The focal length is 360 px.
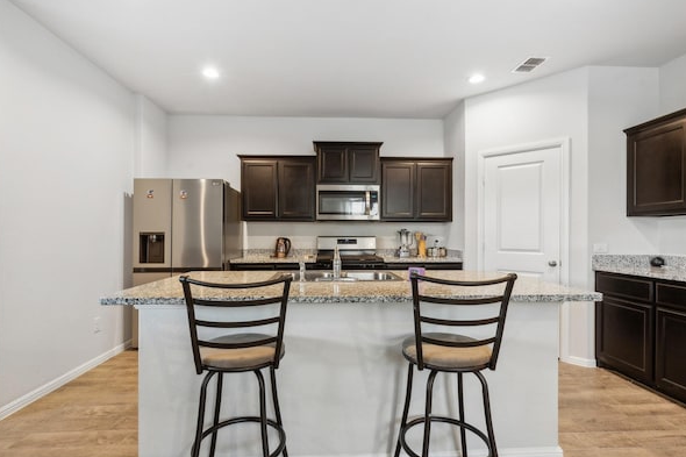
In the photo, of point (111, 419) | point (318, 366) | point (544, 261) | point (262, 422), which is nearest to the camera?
point (262, 422)

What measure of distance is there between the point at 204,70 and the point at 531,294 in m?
3.30

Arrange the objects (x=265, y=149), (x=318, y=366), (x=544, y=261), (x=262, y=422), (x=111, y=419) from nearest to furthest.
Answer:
(x=262, y=422) < (x=318, y=366) < (x=111, y=419) < (x=544, y=261) < (x=265, y=149)

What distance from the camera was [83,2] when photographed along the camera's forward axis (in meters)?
2.42

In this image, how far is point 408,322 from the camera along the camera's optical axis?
6.30 ft

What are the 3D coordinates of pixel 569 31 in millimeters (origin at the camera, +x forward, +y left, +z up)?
(2790, -1716, 1492)

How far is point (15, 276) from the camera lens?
2.47m

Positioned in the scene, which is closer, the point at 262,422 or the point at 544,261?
the point at 262,422

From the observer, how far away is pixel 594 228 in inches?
132

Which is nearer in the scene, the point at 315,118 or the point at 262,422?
the point at 262,422

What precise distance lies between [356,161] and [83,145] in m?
2.76

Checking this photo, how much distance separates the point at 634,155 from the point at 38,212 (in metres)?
4.95

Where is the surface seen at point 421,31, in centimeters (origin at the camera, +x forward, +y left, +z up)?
(277, -59, 149)

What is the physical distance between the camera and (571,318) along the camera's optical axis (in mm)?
3418

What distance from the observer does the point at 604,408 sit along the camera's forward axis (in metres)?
2.52

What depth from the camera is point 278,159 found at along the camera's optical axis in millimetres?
4438

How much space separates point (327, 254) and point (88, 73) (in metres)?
3.01

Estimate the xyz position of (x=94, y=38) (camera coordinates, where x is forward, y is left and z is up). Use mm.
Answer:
(2881, 1976, 1507)

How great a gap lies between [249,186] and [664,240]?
4.25 metres

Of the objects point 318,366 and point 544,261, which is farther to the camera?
point 544,261

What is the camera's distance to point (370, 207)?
4440mm

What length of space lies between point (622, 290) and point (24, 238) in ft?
15.2

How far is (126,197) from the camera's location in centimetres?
384
